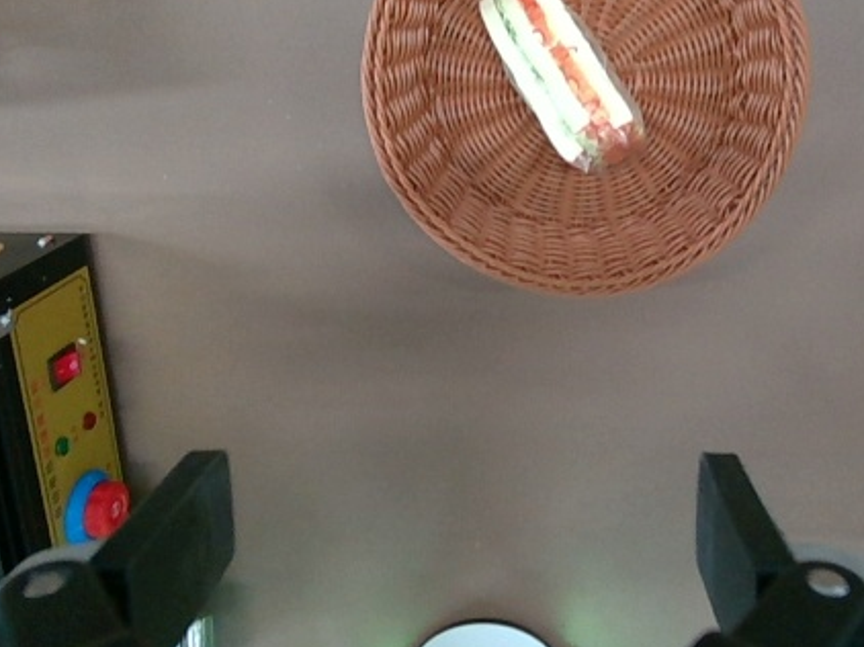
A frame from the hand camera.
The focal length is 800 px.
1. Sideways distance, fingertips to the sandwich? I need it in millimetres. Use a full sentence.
To be in line with the sandwich, the fingertips should slide 34 millimetres right.
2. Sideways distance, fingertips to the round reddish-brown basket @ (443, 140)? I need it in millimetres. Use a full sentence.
To be in line with the round reddish-brown basket, the fingertips should slide 48 millimetres left.
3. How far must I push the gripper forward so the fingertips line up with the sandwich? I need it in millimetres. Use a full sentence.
The approach depth from the fingertips to the sandwich is about 336 millimetres.
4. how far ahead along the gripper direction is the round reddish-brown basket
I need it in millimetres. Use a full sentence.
Ignoring sideways offset, the round reddish-brown basket is ahead of the fingertips along the approach axis by 427 millimetres.
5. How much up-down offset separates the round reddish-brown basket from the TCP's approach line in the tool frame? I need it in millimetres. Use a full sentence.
In the eye-in-hand camera, the up/down gap between the gripper's aim and the round reddish-brown basket is 34 millimetres up.
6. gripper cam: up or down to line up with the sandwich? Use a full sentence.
For the fingers to point right at the sandwich, the wrist-cam view says move up.
